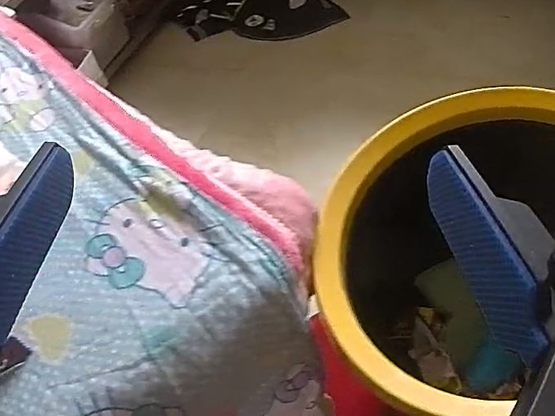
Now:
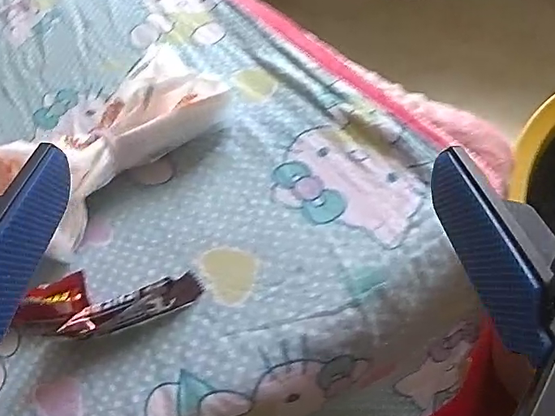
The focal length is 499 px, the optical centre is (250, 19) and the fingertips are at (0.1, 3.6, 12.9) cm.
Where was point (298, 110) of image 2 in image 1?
[109, 186]
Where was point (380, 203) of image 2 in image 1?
[173, 267]
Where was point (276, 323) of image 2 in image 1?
[86, 377]
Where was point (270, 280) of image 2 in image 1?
[82, 340]
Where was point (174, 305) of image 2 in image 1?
[8, 365]
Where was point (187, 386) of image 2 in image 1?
out of view
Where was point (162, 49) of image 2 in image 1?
out of view
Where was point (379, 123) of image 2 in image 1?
[174, 192]
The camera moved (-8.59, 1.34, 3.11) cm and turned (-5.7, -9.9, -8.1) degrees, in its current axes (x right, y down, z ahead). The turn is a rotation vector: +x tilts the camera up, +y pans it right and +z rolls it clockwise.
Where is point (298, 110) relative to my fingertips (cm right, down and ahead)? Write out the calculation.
Match in image 1: (109, 186)
Lens distortion: too large to triangulate
Depth by eye ≈ 32.3 cm
Right of the camera = (x - centre x) * depth / focal length = (298 - 250) * 32.3 / 499 = 3.1 cm
Down from the camera = (y - centre y) * depth / focal length = (110 - 19) * 32.3 / 499 = 5.9 cm
From the fingertips = (right, down, depth) - fingertips = (3.1, 5.9, 32.3) - (0.1, 3.6, 12.9) = (3.0, 2.3, 19.4) cm
Would closing now pinch that exact spot? no
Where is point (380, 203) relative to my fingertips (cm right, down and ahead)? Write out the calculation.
Match in image 1: (173, 267)
Lens distortion: too large to triangulate
Depth by eye ≈ 24.9 cm
Right of the camera ≈ 7.0 cm
Down from the camera ≈ 9.9 cm
From the fingertips = (right, down, depth) - fingertips = (7.0, 9.9, 24.9) - (0.1, 3.6, 12.9) = (6.9, 6.3, 12.0) cm
Would closing now pinch that exact spot? no
